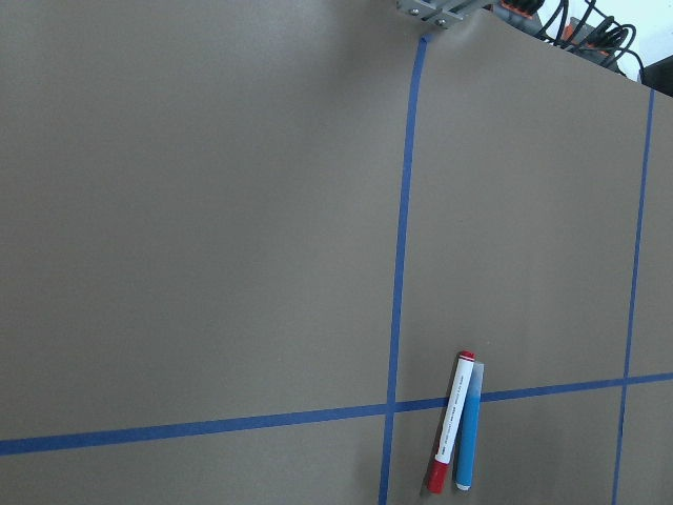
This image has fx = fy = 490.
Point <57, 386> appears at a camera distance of 0.330 m.
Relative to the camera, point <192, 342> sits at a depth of 0.373 m.
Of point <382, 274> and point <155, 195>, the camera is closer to point <155, 195>.
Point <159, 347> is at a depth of 0.361 m.
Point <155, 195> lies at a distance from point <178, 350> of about 0.117 m.
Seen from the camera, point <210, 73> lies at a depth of 0.370 m.
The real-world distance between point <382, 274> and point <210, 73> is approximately 0.225 m.
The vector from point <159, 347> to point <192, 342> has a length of 0.025 m.
